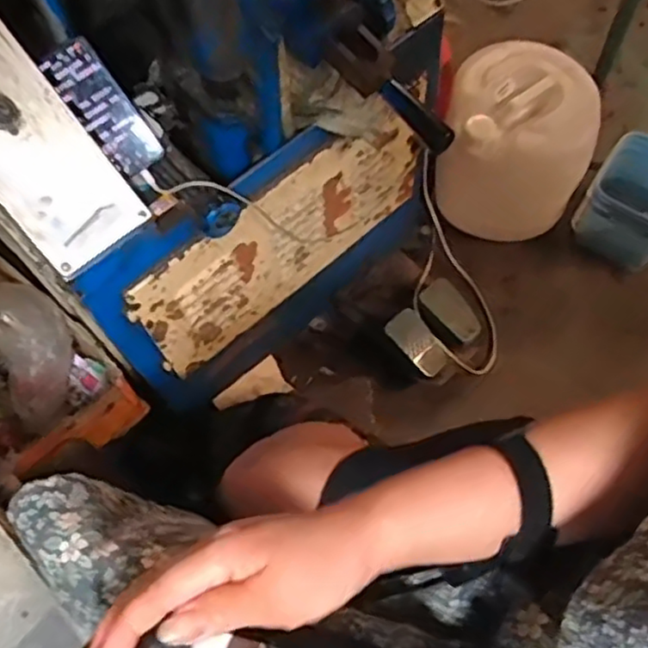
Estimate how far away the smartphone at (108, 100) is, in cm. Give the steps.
Opposite edges: (58, 49), (149, 168)
True span parallel to the image plane: about 18.3 cm
Span in pixels = sqrt((149 - 58)^2 + (168 - 49)^2) = 150 px
Focal length: about 670 px
Distance from the camera = focal length * true span / span in pixels = 670 * 18.3 / 150 = 81.7 cm
